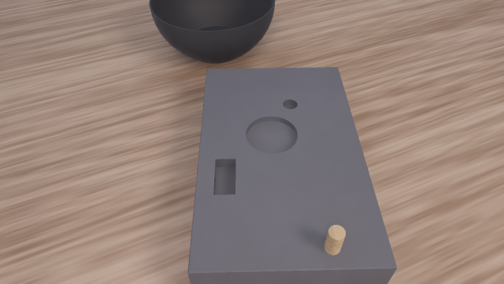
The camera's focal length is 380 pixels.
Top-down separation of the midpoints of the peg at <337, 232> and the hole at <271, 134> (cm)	8.5
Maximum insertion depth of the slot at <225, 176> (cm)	0.8
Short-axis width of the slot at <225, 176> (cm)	1.3
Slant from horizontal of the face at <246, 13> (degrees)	54
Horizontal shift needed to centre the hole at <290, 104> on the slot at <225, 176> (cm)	7.7
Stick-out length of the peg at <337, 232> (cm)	1.5
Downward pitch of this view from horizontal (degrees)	47
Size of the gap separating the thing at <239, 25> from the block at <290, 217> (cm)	2.6
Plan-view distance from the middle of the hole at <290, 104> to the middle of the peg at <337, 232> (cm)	11.1
